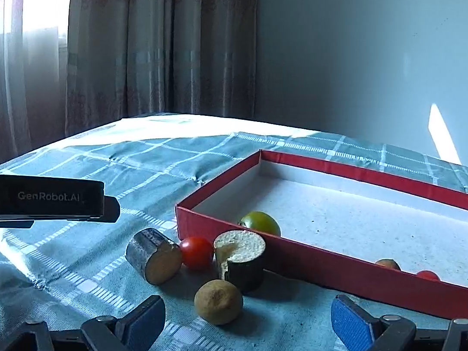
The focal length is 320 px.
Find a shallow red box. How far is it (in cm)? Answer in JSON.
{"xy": [320, 270], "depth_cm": 22.1}
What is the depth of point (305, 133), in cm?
64.1
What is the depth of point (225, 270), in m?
0.22
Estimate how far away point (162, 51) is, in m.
0.92
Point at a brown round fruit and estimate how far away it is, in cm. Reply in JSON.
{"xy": [218, 301], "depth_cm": 18.6}
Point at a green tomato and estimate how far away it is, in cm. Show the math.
Position in the image: (260, 222)
Endpoints: (242, 217), (279, 226)
Apparent size = √((279 − 242)² + (226 − 217)²) = 38 px
Physical size ≈ 2.9 cm
Distance from the camera = focal length × physical size / apparent size = 320 × 2.9 / 38 = 24.4 cm
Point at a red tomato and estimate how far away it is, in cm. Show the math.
Position in the image: (196, 252)
Endpoints: (193, 236), (200, 271)
Apparent size = √((200 − 193)² + (271 − 236)²) = 36 px
Physical size ≈ 2.6 cm
Distance from the camera = focal length × physical size / apparent size = 320 × 2.6 / 36 = 23.1 cm
